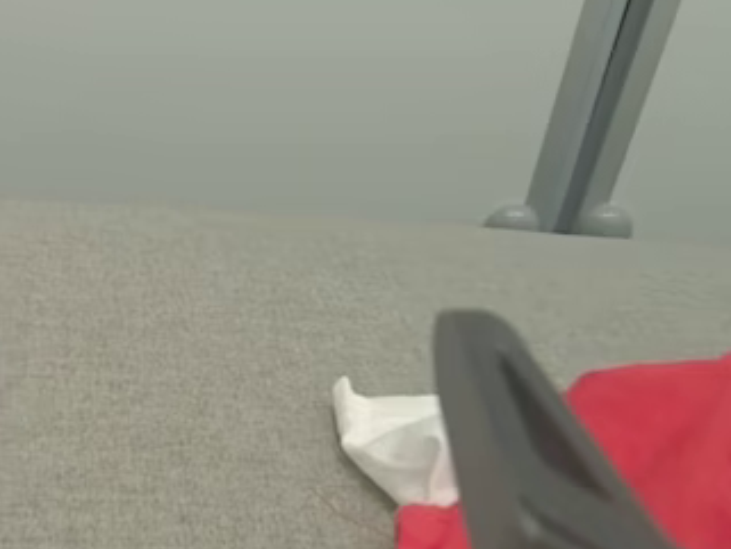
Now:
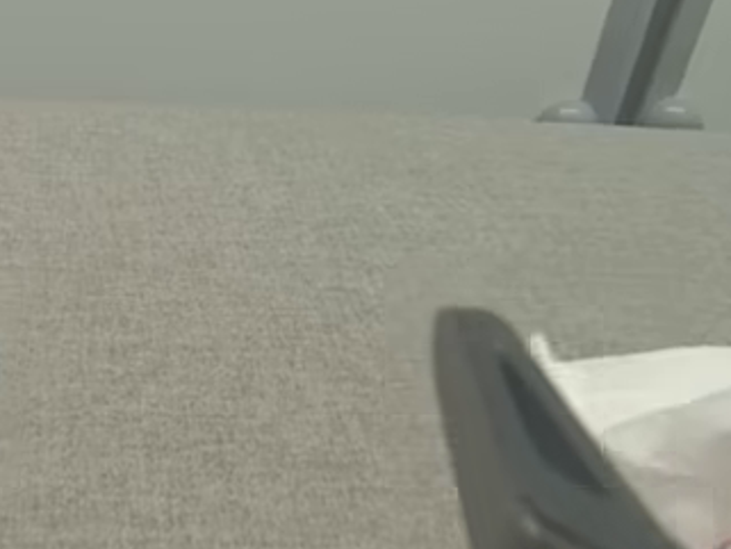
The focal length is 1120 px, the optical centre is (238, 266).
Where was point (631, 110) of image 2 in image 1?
[568, 216]
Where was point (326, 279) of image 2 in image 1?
[267, 340]
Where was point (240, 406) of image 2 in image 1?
[197, 423]
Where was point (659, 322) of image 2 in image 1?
hidden
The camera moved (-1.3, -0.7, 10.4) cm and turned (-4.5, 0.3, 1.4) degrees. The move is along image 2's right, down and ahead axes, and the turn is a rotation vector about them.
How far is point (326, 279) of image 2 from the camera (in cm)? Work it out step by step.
In image 1: (267, 340)
Lens distortion: small
Corrected for the turn = (267, 340) rotated by (4.5, -0.3, -1.4) degrees = (262, 251)
Disparity in x = 262 - 326 = -64 px
Pixels from centre = 262 - 238 = 24 px
Depth = (focal length · move right - pixels from centre · move ahead) / disparity = (1120 · (-1.3) - 24 · 10.4) / (-64) = (-1456 - 249.6) / (-64) = -1705.6 / (-64) = 26.6 cm
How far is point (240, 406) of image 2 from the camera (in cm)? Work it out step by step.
In image 1: (197, 423)
Lens distortion: small
Corrected for the turn = (197, 423) rotated by (4.5, -0.3, -1.4) degrees = (194, 335)
Disparity in y = 335 - 406 = -71 px
Pixels from centre = 335 - 266 = 69 px
Depth = (focal length · move down - pixels from centre · move ahead) / disparity = (1120 · (-0.7) - 69 · 10.4) / (-71) = (-784 - 717.6) / (-71) = -1501.6 / (-71) = 21.1 cm
